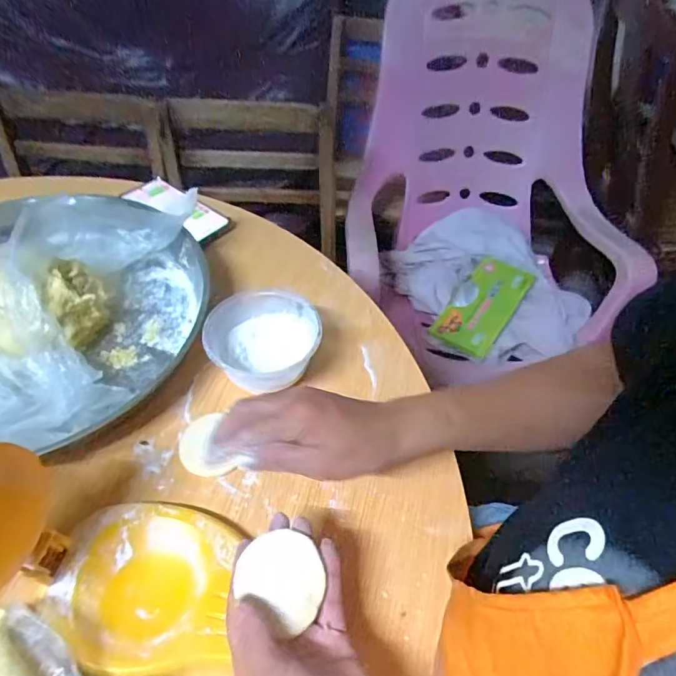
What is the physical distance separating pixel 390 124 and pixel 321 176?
380 millimetres

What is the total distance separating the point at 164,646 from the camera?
341 millimetres

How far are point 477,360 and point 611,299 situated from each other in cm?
31.9

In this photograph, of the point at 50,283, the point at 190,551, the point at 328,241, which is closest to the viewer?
the point at 190,551

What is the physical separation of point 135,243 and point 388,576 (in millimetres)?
455

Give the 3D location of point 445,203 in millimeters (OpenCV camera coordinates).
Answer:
(288, -360, 1281)

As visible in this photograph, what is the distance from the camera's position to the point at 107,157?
1.05m

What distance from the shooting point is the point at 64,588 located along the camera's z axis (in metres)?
0.36

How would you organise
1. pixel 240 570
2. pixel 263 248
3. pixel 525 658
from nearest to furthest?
pixel 525 658 < pixel 240 570 < pixel 263 248

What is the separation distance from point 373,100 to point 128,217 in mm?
882

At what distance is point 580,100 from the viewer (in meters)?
1.23

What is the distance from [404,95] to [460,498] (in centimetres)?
101.0

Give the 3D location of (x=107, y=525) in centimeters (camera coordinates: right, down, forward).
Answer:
(-19.1, 15.5, 39.5)

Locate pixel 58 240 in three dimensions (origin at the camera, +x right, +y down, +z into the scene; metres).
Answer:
(-0.344, -0.119, 0.587)

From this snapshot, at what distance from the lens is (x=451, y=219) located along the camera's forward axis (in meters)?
1.21

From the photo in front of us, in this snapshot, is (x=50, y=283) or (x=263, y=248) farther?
(x=263, y=248)

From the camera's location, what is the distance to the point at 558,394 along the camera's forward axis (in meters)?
0.37

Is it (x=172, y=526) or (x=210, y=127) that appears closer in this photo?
(x=172, y=526)

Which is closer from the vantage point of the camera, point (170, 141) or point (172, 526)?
point (172, 526)

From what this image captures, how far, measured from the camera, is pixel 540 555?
232 mm

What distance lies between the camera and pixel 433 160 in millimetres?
1192

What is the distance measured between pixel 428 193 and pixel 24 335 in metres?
1.03

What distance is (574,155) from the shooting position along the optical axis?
4.248ft
